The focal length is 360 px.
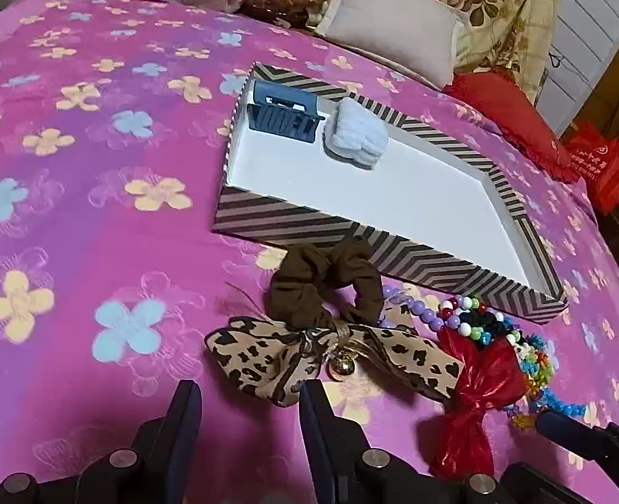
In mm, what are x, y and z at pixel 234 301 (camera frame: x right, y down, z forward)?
(-41, 27, 192)

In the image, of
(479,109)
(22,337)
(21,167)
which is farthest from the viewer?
(479,109)

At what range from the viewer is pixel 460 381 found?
0.19m

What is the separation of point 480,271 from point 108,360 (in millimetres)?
243

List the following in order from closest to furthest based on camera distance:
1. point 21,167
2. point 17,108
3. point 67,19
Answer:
point 21,167 < point 17,108 < point 67,19

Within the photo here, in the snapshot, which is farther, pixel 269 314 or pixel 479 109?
pixel 479 109

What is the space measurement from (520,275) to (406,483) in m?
0.34

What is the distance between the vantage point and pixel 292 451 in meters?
0.15

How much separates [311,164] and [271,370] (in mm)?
202

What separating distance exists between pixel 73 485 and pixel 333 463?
0.06m

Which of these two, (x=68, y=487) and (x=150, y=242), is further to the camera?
(x=150, y=242)

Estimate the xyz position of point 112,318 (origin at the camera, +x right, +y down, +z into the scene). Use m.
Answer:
(-0.097, 0.031, 0.157)

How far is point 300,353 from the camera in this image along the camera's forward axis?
15.4 cm

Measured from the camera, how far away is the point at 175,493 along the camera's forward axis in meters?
0.07

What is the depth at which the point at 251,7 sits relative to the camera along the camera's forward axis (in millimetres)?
765

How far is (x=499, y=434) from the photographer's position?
0.20 metres

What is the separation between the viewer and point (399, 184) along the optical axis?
0.34m

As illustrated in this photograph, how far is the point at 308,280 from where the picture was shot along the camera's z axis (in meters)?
0.18

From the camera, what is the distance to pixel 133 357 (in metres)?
0.15

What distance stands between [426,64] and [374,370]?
3.051 feet

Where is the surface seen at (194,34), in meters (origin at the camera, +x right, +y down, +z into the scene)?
(-0.159, -0.340, 0.464)

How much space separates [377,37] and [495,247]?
2.395 ft

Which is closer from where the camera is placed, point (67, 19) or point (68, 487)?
point (68, 487)
